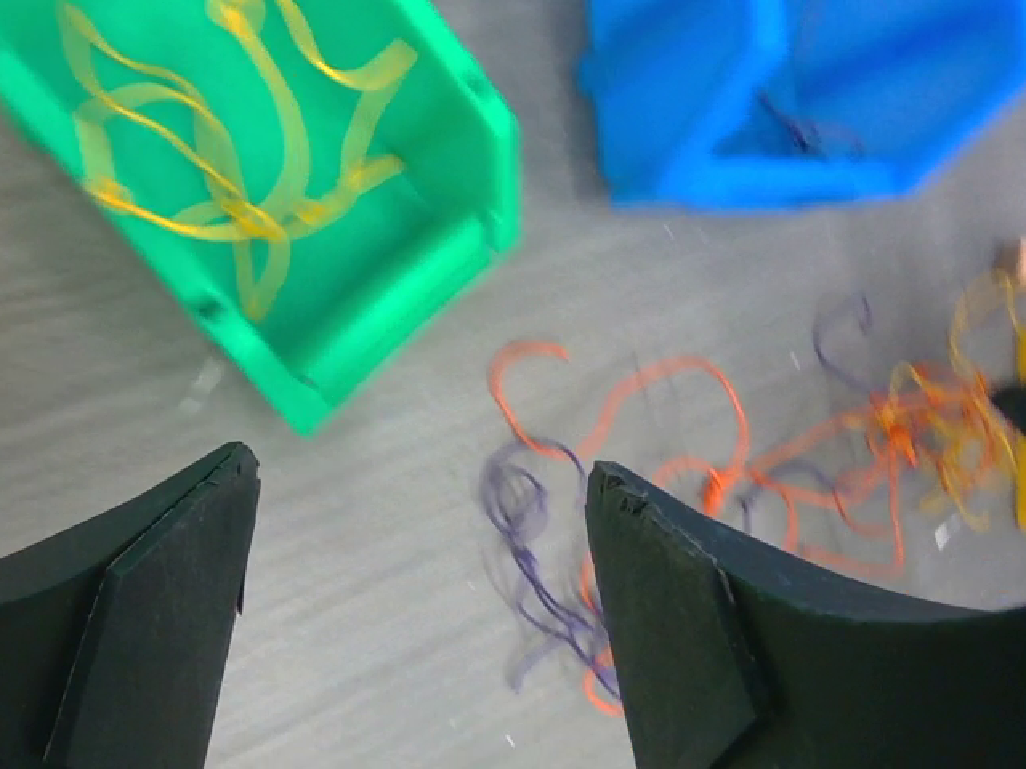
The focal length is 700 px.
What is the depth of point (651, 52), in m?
0.279
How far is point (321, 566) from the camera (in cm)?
29.1
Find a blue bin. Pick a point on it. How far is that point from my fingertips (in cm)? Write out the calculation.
Where the fingertips would meet: at (420, 471), depth: about 14.9 cm
Blue bin: at (781, 104), depth: about 36.7 cm
Forward = object depth - fingertip depth = 36.7 - 14.9 = 21.8 cm
Right of the fingertips: about 18.8 cm
Down from the fingertips: about -16.8 cm
Distance = sqrt(forward^2 + right^2 + down^2) = sqrt(21.8^2 + 18.8^2 + (-16.8)^2) = 33.3 cm
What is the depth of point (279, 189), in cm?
27.9
